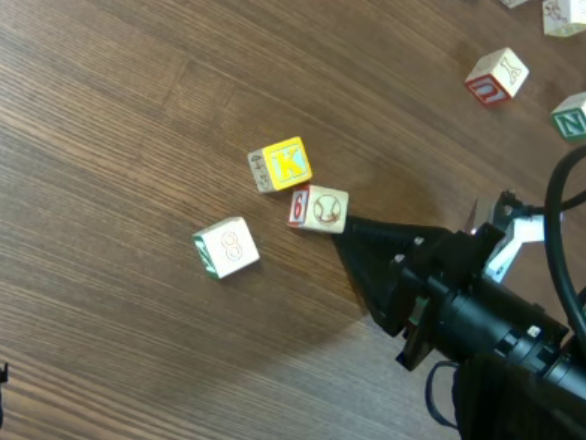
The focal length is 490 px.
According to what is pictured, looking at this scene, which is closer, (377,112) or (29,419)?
(29,419)

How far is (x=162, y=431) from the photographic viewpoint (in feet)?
1.041

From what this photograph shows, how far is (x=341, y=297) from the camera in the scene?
0.373 metres

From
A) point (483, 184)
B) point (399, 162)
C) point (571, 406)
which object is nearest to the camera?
point (571, 406)

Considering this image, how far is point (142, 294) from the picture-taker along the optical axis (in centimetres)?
31.2

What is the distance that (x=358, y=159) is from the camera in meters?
0.380

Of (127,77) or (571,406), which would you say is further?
(127,77)

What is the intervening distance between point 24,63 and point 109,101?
0.183ft

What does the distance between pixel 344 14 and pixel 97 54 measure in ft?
0.623

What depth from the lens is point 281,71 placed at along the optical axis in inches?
13.94

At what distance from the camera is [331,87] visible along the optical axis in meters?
0.371

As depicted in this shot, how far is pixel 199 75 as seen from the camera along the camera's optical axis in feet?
1.079

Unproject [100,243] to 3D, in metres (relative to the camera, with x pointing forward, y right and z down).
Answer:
(0.301, -0.124, 0.015)

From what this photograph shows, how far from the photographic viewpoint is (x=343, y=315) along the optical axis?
0.374 m

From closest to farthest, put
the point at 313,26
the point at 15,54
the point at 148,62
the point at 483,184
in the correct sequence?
the point at 15,54 < the point at 148,62 < the point at 313,26 < the point at 483,184

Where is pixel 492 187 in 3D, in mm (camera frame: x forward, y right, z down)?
(435, 168, -28)

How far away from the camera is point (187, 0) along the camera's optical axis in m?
0.325

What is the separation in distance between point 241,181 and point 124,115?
91 millimetres

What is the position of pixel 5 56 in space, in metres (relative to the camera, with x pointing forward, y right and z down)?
(0.278, -0.178, -0.101)

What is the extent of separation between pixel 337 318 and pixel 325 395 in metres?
0.058

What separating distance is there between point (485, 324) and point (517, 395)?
0.213 m

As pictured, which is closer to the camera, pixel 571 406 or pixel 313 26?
pixel 571 406

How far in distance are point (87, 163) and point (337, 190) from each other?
0.181m
